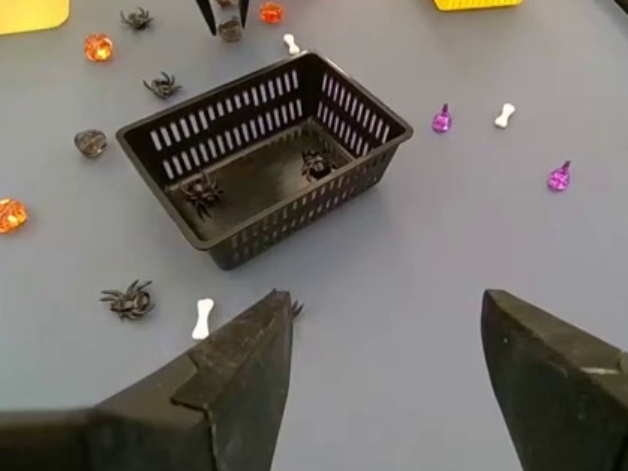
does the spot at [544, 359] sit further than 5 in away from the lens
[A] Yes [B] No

B

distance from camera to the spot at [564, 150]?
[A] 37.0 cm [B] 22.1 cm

A

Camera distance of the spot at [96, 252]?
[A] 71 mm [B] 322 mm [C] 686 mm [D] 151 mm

B

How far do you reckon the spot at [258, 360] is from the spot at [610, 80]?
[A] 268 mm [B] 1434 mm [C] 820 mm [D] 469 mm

D

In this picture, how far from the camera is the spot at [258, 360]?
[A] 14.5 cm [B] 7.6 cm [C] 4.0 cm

B

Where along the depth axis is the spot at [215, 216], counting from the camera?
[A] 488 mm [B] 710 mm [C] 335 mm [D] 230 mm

C

